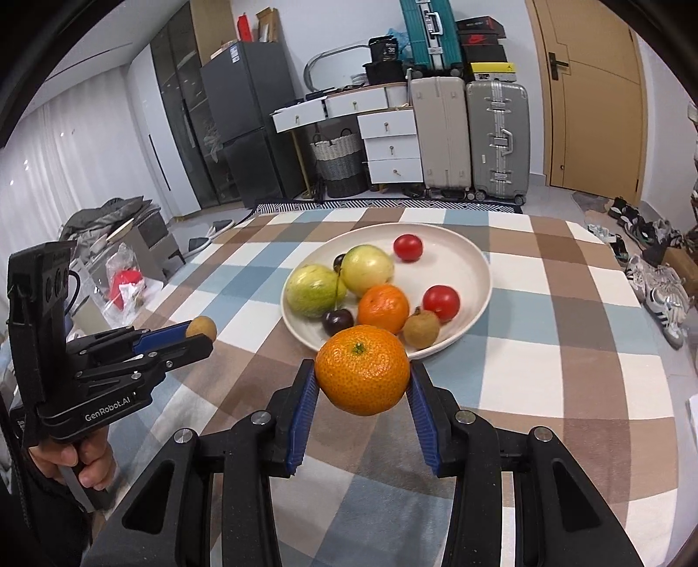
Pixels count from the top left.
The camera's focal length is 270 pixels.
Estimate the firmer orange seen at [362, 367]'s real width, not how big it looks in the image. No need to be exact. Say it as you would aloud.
thirty-eight millimetres
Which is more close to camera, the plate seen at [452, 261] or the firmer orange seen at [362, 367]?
the firmer orange
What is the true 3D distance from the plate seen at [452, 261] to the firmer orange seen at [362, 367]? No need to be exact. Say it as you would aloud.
two hundred two millimetres
